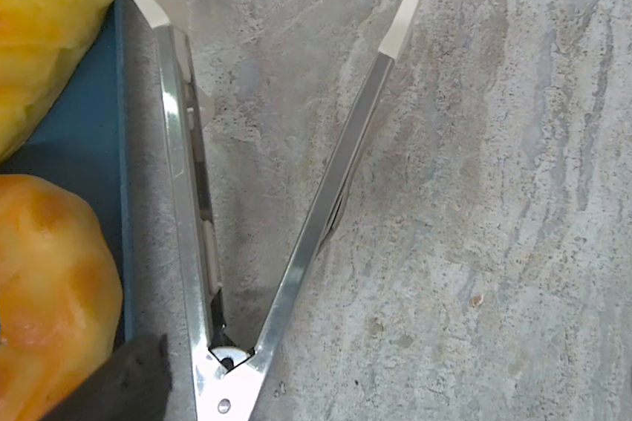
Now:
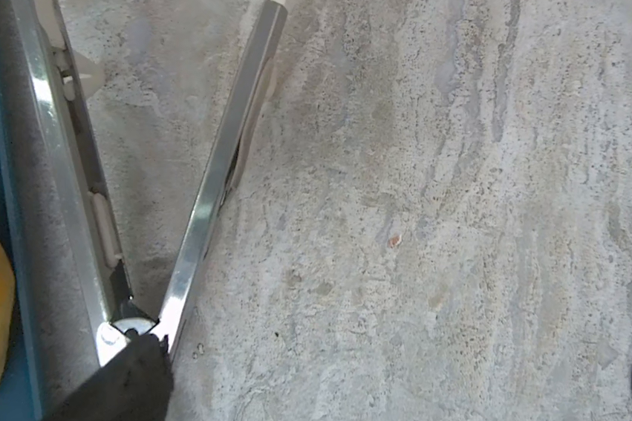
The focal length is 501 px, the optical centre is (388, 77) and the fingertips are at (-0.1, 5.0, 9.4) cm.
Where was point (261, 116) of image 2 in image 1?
[360, 161]
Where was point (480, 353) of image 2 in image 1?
out of view
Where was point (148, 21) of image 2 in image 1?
[257, 62]
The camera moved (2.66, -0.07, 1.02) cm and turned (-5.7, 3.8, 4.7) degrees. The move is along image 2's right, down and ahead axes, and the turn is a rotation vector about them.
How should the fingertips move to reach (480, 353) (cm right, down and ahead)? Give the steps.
In image 1: out of view, so can't triangulate
Estimated depth ≈ 20.5 cm
Right of the camera ≈ 3.8 cm
Down from the camera ≈ 10.5 cm
Offset = (right, down, depth) - fingertips = (3.8, 10.5, 20.5) - (-0.1, 5.0, 9.4) = (3.9, 5.5, 11.1) cm
Would closing now pinch that exact spot? no
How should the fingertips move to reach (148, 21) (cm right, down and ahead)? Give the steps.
In image 1: (257, 62)
Lens distortion: small
Corrected for the turn = (257, 62) rotated by (5.7, -3.8, -4.7) degrees = (217, 24)
Parallax in x = 217 - 148 = 69 px
Pixels from centre = 217 - 388 = -171 px
Depth = (focal length · move right - pixels from centre · move ahead) / parallax = (501 · 2.66 - (-171) · 1.02) / 69 = (1332.66 - (-174.42)) / 69 = 1507.08 / 69 = 21.8 cm
Right of the camera = (x - centre x) · depth / focal length = (148 - 388) · 21.8 / 501 = -10.4 cm
Down from the camera = (y - centre y) · depth / focal length = (21 - 77) · 21.8 / 501 = -2.4 cm
Offset = (right, down, depth) - fingertips = (-10.4, -2.4, 21.8) - (-0.1, 5.0, 9.4) = (-10.3, -7.4, 12.4) cm
Would closing now pinch that exact spot? no
